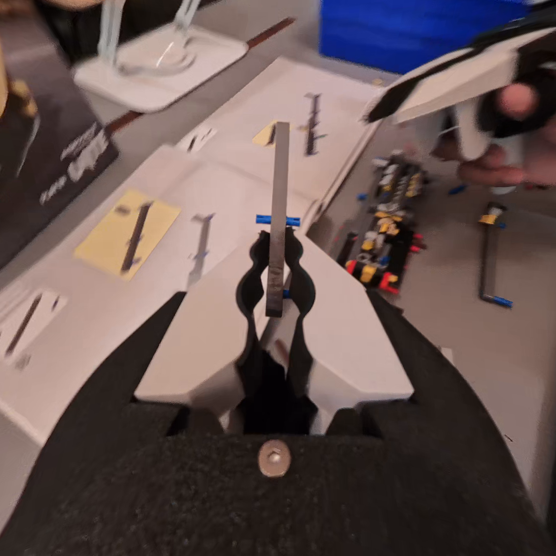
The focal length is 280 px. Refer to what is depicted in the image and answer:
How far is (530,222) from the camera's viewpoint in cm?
27.8

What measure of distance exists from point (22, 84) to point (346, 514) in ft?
1.06

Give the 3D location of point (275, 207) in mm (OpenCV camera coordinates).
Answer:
(-1, -38, 145)

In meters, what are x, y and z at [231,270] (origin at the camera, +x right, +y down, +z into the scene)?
(-0.018, -0.003, 0.106)

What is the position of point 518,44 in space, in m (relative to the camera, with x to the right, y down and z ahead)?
(0.132, -0.129, 0.146)

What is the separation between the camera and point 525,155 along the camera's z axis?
220 mm

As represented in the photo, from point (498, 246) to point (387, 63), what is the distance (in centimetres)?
33.0

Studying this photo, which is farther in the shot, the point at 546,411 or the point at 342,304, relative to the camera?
the point at 546,411

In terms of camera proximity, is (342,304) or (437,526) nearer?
(437,526)

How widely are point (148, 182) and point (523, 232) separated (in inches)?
15.01

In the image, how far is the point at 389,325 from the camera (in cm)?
8.3

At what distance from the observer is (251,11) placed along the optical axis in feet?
1.68

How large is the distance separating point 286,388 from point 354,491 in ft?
0.52

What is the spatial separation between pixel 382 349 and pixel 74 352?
0.23 metres

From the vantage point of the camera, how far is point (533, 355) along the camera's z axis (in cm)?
21.7

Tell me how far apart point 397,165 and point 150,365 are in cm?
27.5

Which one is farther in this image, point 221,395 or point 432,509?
point 221,395

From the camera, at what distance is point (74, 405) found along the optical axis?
0.206 feet

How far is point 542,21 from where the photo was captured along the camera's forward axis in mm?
160

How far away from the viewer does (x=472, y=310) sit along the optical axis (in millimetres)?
232

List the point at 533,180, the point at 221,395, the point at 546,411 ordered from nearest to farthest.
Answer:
1. the point at 221,395
2. the point at 546,411
3. the point at 533,180

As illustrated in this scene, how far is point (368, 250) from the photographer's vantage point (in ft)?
0.82

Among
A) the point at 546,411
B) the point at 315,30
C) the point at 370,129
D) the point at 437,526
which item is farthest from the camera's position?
the point at 315,30
